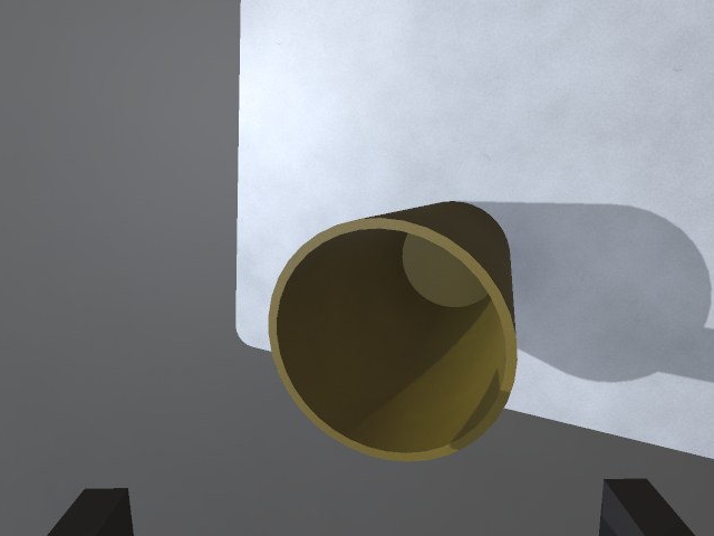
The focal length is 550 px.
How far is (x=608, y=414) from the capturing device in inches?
10.22

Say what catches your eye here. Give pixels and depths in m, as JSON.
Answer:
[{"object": "cup", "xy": [399, 329], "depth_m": 0.240}]

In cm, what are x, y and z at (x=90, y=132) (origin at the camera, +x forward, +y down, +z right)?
(32.2, -7.8, -15.3)

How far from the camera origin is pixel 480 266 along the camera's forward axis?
14.9 cm

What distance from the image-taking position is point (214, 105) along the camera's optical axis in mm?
290

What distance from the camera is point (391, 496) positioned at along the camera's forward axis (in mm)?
315

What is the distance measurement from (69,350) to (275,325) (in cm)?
26.0

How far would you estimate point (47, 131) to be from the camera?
0.332m

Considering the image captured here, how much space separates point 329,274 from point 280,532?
22.6cm

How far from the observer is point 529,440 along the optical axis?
27.7 centimetres

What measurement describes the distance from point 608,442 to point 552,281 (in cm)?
8.4

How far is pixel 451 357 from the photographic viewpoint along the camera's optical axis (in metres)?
0.221

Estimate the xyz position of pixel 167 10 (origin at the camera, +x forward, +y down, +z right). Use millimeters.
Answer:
(285, -131, -96)

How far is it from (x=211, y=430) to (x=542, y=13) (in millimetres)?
293

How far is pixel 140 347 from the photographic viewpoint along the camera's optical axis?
1.154 feet

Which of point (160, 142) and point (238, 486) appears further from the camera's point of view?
point (238, 486)
